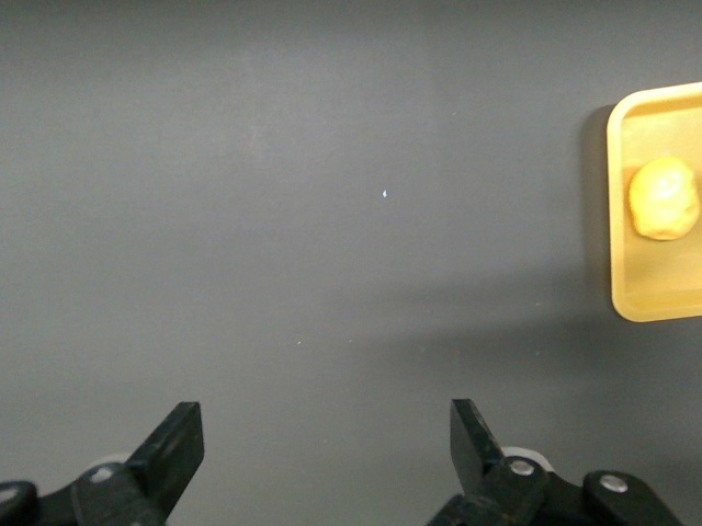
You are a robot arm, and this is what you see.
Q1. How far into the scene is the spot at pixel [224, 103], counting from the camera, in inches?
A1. 20 inches

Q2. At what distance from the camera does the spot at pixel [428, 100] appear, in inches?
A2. 19 inches

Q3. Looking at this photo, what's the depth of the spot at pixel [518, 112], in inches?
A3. 19 inches

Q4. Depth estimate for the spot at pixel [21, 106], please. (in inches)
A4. 20 inches

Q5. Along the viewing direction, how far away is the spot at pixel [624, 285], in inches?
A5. 20 inches

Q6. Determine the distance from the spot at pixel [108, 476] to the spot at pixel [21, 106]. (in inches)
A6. 23 inches

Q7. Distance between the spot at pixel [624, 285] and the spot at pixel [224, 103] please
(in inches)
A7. 21 inches

